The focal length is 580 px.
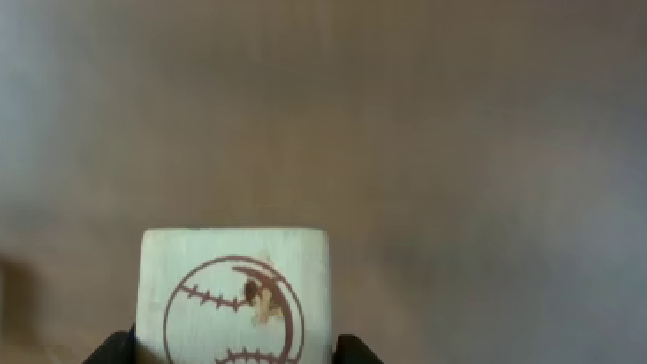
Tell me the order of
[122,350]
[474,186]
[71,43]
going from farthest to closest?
[474,186] → [71,43] → [122,350]

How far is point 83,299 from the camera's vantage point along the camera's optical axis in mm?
183

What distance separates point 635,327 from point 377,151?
0.330 ft

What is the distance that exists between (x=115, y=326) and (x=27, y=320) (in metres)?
0.030

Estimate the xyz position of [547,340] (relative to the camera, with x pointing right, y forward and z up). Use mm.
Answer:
(70, 199, -50)

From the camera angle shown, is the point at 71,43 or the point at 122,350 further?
the point at 71,43

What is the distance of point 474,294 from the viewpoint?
7.63 inches

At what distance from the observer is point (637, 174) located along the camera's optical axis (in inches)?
7.51

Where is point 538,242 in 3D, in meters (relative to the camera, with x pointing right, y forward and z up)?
(0.066, 0.192, -0.019)

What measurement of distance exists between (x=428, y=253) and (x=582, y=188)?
0.166 ft

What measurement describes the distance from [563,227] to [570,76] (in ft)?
0.152

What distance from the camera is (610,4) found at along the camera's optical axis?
18.0 centimetres

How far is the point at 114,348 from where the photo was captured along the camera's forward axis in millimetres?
81

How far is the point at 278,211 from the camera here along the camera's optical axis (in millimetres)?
183

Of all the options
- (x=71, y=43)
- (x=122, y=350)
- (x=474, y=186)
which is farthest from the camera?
(x=474, y=186)

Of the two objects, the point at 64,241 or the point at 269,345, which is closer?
the point at 269,345

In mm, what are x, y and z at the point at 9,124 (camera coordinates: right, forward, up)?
(-100, 170, 18)

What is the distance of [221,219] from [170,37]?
0.195 ft

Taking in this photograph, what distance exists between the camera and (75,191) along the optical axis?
0.176 metres

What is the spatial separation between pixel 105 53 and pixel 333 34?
0.070 metres

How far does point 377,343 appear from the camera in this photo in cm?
19.4

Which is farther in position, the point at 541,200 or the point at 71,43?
the point at 541,200

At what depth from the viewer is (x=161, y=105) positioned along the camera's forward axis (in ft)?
0.567
